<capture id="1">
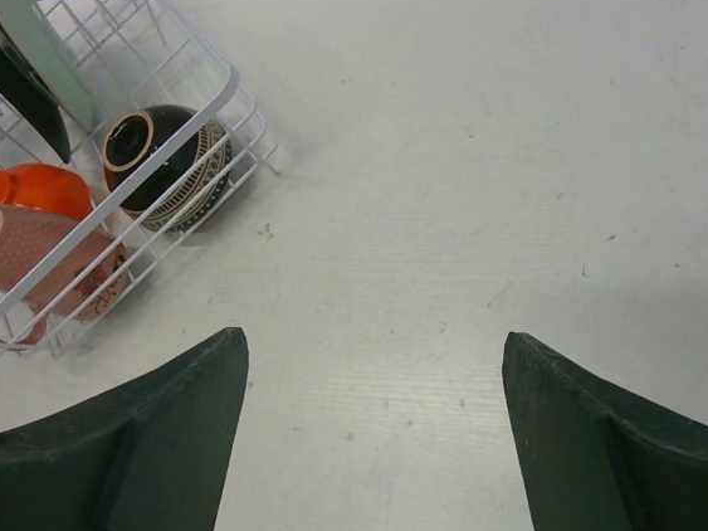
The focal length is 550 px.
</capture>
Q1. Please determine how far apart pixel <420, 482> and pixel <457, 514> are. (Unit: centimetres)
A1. around 2.9 centimetres

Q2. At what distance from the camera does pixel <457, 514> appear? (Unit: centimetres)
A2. around 33.0 centimetres

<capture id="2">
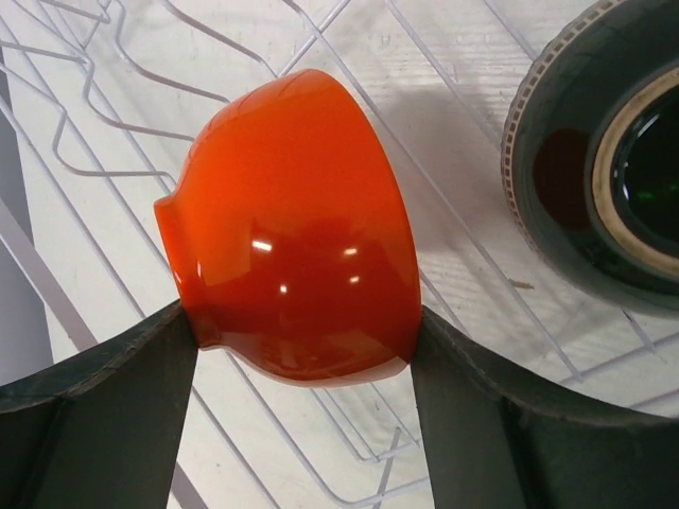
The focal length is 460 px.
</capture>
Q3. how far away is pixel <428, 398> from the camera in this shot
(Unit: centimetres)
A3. around 12.3 centimetres

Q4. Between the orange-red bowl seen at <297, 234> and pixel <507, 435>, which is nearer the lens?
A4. pixel <507, 435>

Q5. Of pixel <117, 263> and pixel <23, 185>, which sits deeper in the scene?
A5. pixel <23, 185>

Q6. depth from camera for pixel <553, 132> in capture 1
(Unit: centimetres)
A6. around 38.8 centimetres

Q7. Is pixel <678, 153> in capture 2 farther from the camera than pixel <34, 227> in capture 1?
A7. nope

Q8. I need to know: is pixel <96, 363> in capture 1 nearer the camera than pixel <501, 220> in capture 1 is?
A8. nope

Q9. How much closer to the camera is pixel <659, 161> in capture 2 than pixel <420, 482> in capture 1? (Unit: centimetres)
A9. 23.2 centimetres

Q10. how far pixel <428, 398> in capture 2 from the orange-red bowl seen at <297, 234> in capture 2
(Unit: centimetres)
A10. around 5.6 centimetres

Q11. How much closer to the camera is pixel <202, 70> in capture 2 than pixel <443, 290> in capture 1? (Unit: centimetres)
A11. 11.2 centimetres

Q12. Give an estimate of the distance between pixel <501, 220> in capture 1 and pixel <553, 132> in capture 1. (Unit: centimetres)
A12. around 7.6 centimetres

